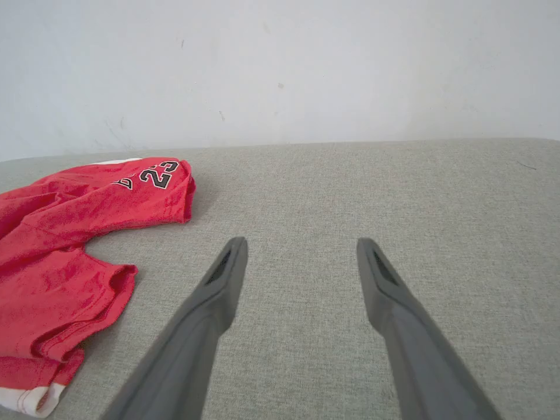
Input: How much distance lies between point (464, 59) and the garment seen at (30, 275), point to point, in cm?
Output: roughly 58.8 cm
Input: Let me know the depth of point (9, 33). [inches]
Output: About 20.6 in from the camera.
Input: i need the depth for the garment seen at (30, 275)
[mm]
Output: Looks like 262 mm.
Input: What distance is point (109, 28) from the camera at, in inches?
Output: 19.0 in.
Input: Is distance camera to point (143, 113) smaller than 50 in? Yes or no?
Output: yes
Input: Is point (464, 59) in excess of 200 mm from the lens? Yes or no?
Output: yes
